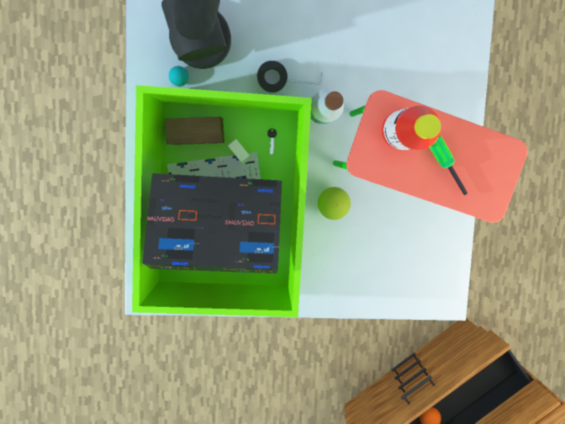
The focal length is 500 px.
[request] please estimate depth for the spot at <144, 139>
Round it.
[reply] Approx. 89 centimeters
[request] distance camera the spot at <507, 138>
Round it.
[reply] Approx. 76 centimeters
[request] Need depth of the box at pixel <213, 224> from the camera. Round it.
[reply] Approx. 86 centimeters
[request] How much distance separates the camera from the bottle at pixel <326, 106>? Round it.
[reply] Approx. 83 centimeters
[request] depth from camera for the ball at pixel <178, 76>
Round it.
[reply] Approx. 99 centimeters
